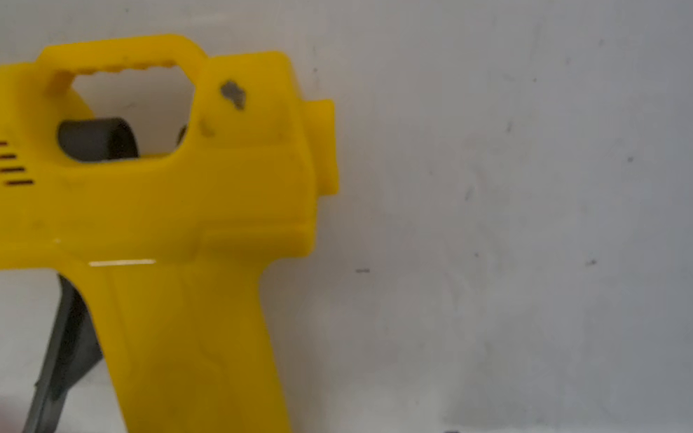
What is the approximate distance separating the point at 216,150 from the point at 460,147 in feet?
0.173

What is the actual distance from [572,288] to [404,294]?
1.36 inches

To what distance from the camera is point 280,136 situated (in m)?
0.069

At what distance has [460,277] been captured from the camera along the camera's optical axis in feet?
0.343

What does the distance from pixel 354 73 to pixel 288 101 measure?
32mm

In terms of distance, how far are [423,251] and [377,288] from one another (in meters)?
0.012

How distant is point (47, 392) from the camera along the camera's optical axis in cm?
9.2

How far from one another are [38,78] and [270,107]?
1.68 inches

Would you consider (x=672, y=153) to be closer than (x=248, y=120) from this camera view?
No

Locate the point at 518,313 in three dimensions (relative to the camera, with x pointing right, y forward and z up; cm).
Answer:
(3.6, 10.6, -1.9)

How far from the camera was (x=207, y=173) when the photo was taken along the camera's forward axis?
0.070 m

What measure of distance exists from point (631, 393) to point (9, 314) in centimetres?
14.0

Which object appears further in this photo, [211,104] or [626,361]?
[626,361]

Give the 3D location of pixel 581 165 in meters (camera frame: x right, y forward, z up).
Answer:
(0.047, 0.101, 0.010)

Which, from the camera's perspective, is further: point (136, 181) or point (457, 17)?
point (457, 17)

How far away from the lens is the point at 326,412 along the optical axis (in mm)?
109

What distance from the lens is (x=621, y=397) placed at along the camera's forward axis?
11.0 cm

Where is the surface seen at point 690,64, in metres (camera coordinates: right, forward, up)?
(0.065, 0.098, 0.027)

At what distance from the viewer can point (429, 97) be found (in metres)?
0.098

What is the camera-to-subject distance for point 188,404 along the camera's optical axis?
0.081 metres

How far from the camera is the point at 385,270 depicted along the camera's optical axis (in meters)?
0.104
